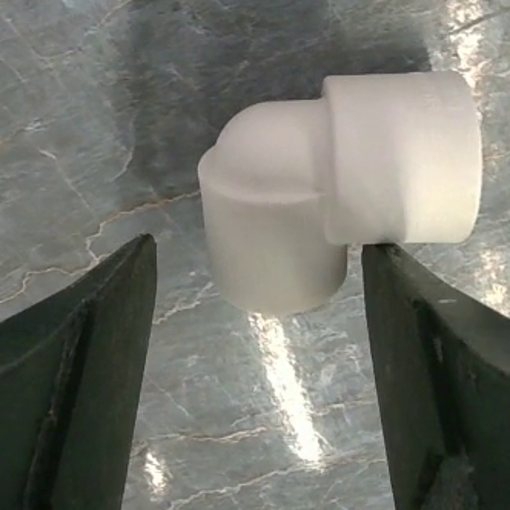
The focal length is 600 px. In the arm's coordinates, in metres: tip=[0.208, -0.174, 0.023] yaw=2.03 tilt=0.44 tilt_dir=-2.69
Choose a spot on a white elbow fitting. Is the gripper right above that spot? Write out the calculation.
White elbow fitting: at (374, 162)
Going straight down, the gripper lands at: (258, 251)
Gap right in the picture ≈ 0.022 m
Gap up in the picture ≈ 0.034 m
Picture right, in the arm's axes = (cos(yaw), sin(yaw)) = (cos(2.03), sin(2.03)) = (-0.443, 0.896)
Picture up, in the arm's axes = (-sin(yaw), cos(yaw)) = (-0.896, -0.443)
Move = gap right × picture right + gap up × picture up = 0.022 × (-0.443, 0.896) + 0.034 × (-0.896, -0.443) = (-0.040, 0.005) m
Target = tip + move = (0.208, -0.174) + (-0.040, 0.005) = (0.168, -0.169) m
Length of the move = √((-0.040)² + 0.005²) = 0.040 m
Lined up (within 0.02 m)? 0.040 ≥ 0.02, so no
